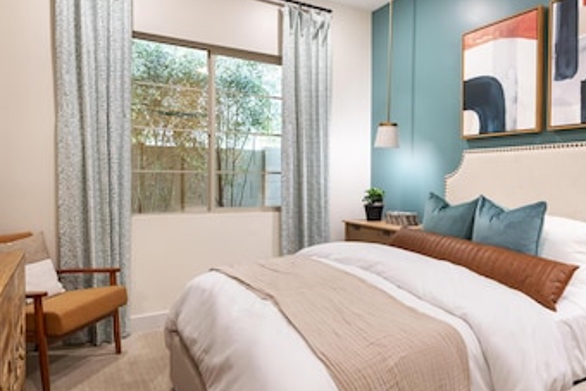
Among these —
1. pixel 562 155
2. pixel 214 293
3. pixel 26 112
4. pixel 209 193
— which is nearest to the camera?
pixel 214 293

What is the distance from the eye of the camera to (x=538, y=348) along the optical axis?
147 cm

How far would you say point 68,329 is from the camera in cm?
272

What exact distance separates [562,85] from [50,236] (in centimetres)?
366

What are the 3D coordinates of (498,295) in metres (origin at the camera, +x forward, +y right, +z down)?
(1.65, 0.84, 0.40)

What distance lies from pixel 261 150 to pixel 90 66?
1484mm

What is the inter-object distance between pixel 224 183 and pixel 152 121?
0.78 metres

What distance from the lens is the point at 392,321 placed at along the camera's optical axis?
1.51 meters

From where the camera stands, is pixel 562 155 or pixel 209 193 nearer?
pixel 562 155

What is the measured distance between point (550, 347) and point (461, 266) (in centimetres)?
66

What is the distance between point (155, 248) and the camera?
375cm

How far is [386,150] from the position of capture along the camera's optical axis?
4346mm

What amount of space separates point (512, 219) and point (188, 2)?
3.08m

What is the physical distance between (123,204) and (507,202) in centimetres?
280

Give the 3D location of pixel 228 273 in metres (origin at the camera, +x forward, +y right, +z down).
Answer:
(2.31, -0.31, 0.40)

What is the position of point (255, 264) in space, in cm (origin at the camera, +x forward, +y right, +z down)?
(246, -18, 38)

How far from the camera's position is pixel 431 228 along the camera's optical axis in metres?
2.65

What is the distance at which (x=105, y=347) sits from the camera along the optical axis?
3386 millimetres

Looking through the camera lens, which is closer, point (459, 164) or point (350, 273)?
point (350, 273)

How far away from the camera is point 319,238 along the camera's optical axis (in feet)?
13.8

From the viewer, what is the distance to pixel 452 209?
2.57 meters

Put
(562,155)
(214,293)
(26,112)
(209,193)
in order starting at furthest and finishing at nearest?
(209,193), (26,112), (562,155), (214,293)

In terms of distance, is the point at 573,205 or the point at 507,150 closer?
the point at 573,205
